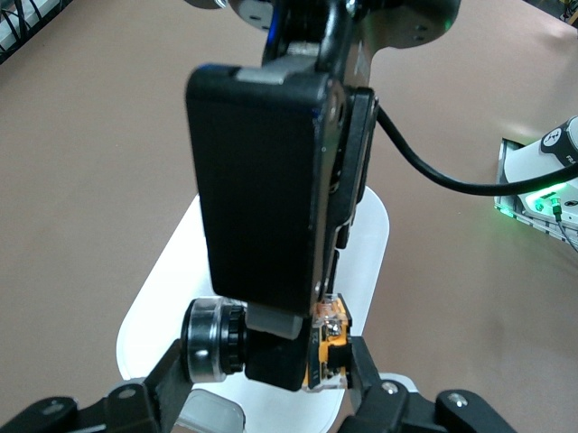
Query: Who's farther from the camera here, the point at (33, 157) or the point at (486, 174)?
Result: the point at (486, 174)
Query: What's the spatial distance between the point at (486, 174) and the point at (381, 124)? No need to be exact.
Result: around 638 millimetres
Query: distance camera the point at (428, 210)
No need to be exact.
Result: around 687 millimetres
